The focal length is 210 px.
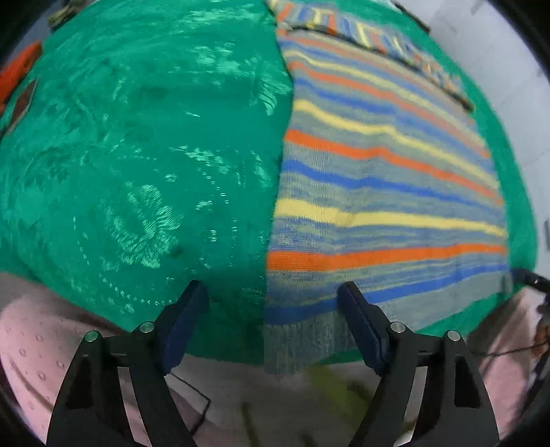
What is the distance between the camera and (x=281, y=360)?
0.103 m

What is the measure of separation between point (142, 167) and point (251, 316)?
0.380 ft

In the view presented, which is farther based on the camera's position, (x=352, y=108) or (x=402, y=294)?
(x=352, y=108)

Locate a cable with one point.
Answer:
(208,400)

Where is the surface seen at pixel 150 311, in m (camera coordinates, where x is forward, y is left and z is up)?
(0.099, 0.069, -0.047)

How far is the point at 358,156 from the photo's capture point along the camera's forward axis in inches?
5.75

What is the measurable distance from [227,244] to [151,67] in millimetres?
197

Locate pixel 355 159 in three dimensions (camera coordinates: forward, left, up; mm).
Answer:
(145, -62, 51)

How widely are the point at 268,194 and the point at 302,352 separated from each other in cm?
9.5

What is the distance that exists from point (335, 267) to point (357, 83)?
0.622ft

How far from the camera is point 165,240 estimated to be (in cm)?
11.0

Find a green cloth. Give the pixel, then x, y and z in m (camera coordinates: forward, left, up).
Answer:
[138,144], at (0.121, 0.096, 0.059)

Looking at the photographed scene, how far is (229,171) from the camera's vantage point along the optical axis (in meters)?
0.128

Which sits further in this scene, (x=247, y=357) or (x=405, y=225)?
(x=405, y=225)

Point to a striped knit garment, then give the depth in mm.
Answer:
(378,179), 145 mm

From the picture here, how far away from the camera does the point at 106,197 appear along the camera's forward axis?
0.354ft

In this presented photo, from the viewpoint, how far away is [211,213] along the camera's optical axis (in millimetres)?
119

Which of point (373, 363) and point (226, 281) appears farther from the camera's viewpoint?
point (226, 281)

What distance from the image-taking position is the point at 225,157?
130mm

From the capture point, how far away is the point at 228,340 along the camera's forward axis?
105 mm
